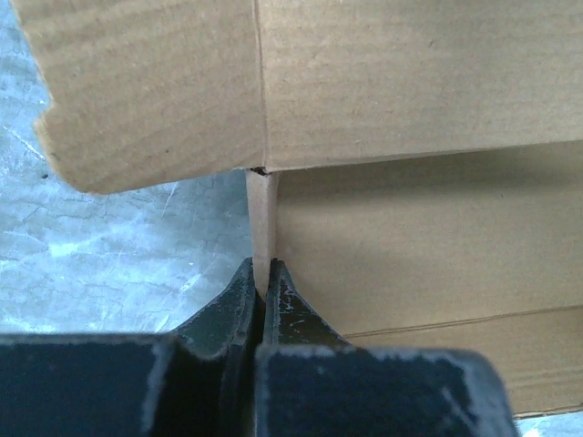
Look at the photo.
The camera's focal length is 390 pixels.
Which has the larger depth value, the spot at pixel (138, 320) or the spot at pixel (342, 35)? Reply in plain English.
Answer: That's the spot at pixel (138, 320).
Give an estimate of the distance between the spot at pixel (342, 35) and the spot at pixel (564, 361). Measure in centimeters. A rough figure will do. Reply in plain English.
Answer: It comes to 17 centimeters.
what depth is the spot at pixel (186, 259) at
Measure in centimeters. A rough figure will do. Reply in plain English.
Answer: Its depth is about 16 centimeters.
